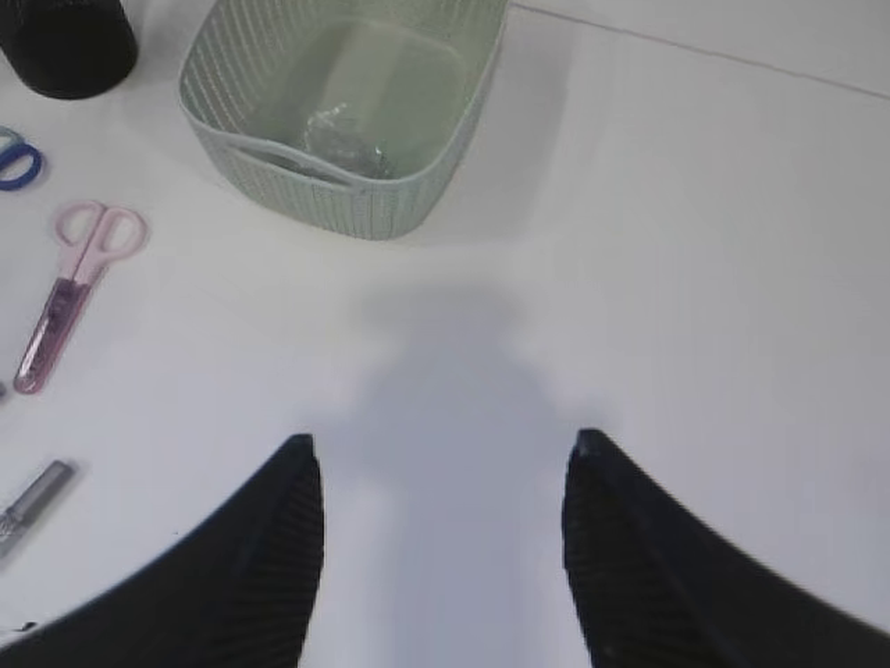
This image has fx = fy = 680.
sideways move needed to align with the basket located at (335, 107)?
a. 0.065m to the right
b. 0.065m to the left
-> b.
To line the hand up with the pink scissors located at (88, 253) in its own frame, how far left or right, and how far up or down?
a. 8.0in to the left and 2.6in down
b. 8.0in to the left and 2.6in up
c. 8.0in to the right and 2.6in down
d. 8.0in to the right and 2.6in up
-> a.
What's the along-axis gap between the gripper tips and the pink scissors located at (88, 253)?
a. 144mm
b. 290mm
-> b.
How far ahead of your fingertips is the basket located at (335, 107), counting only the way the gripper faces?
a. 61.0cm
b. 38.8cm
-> b.
